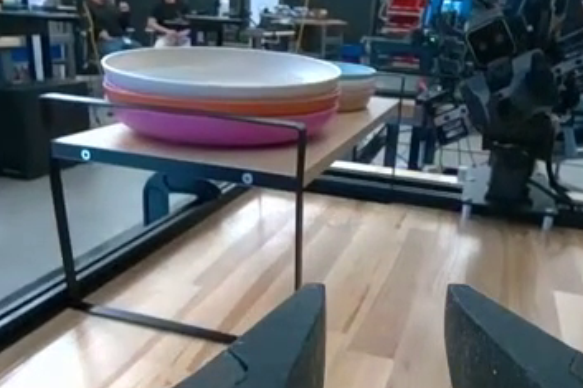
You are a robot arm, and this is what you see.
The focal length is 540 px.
Prompt: I need to line up with the orange plate at x=283, y=106. How far sideways in centimeters? Count left as positive.
Response: +5.5

Prompt: Tool tip moves 10 centimetres along its heading. Still short of the orange plate at x=283, y=106 afterwards? Reply YES or NO.
Response: YES

Prompt: Robot, how far forward along the gripper's pointing direction is the pink-purple plate at x=187, y=129 from your fingertips in centimeters?
Response: 27.5

